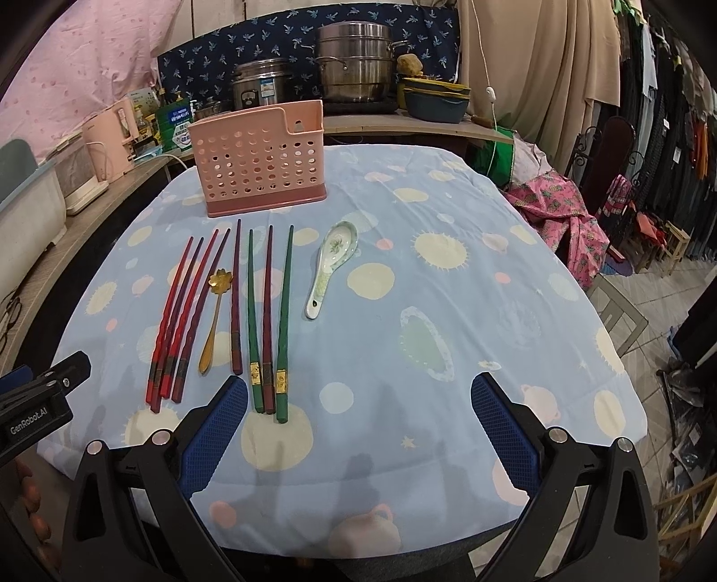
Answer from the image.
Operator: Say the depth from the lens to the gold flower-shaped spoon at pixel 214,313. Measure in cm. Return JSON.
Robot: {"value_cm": 24.1}
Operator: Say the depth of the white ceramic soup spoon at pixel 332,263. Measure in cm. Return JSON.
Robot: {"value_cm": 28.1}
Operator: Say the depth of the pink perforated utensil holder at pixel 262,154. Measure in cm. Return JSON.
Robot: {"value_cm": 31.1}
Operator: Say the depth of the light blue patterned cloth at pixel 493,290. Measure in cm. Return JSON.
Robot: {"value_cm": 26.0}
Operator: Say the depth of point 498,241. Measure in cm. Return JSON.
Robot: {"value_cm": 31.8}
